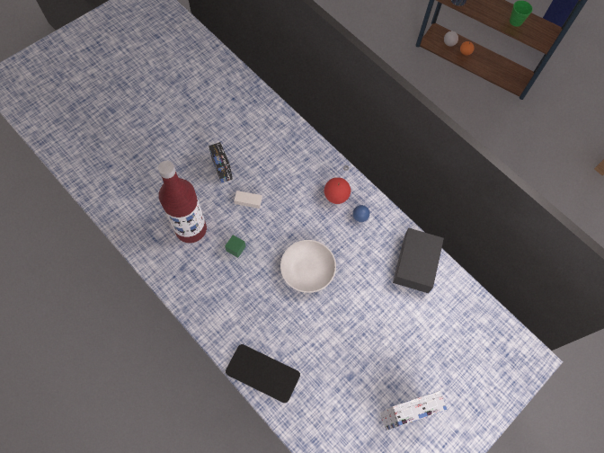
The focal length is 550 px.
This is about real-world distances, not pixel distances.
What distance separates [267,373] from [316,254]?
0.300 meters

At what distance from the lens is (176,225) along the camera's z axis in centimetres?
123.8

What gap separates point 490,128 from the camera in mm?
2388

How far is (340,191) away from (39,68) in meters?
0.894

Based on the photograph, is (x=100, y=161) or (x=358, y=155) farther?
(x=358, y=155)

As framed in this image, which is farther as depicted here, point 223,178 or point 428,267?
point 223,178

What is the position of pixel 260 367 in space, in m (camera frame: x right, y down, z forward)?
(-0.091, 0.310, 1.213)

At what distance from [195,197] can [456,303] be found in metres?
0.650

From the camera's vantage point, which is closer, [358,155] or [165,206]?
[165,206]

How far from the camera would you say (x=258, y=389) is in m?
1.194

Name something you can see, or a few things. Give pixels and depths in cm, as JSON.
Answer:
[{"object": "phone", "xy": [262, 373], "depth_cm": 120.7}, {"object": "box", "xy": [418, 261], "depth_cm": 127.7}, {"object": "bottle", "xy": [181, 205], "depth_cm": 115.6}, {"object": "ball", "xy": [360, 213], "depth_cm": 133.1}]

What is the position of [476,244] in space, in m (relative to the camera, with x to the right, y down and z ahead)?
(0.461, 0.049, 1.429)

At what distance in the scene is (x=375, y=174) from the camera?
162.2 cm

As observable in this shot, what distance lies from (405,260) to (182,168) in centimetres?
60.9

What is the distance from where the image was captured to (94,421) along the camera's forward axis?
1.875 m

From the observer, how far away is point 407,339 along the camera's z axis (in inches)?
49.31

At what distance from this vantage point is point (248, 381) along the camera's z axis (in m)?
1.200

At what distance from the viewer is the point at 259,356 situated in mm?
1222
